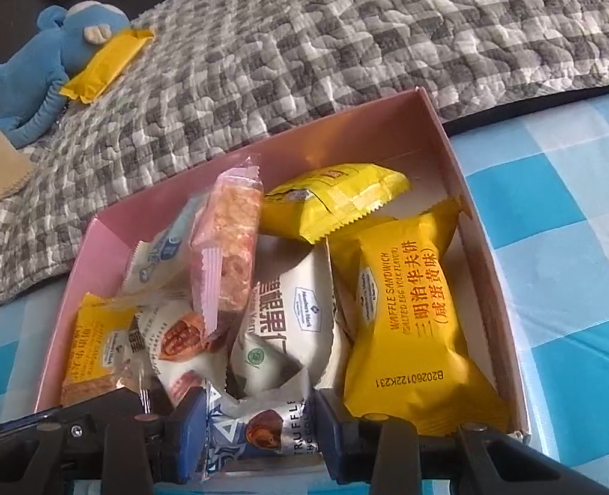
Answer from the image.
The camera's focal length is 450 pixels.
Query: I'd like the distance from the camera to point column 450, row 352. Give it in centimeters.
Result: Maybe 15.1 cm.
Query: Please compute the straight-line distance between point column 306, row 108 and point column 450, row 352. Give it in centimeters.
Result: I get 19.6 cm.
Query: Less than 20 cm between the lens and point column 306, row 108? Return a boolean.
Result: false
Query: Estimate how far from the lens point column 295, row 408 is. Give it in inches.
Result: The depth is 5.2 in.
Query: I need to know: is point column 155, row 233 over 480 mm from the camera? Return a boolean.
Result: false
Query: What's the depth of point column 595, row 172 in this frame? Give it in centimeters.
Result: Looks like 21.6 cm.
